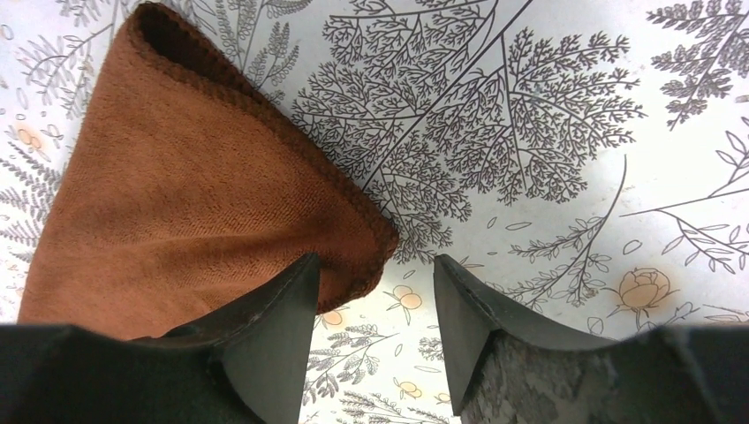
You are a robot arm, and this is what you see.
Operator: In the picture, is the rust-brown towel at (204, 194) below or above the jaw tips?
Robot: Above
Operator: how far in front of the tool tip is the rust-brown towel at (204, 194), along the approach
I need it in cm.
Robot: 3 cm
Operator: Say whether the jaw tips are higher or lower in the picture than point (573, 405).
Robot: Higher
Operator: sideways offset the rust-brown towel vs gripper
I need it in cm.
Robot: Left 8 cm
